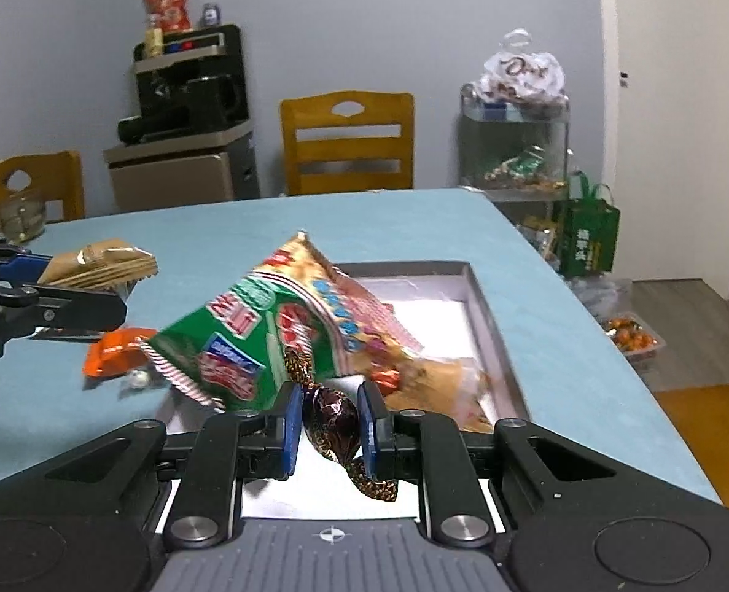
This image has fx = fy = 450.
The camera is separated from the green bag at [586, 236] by 153 cm.
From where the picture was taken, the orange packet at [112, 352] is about 31 cm away.
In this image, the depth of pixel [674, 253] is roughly 188 cm.
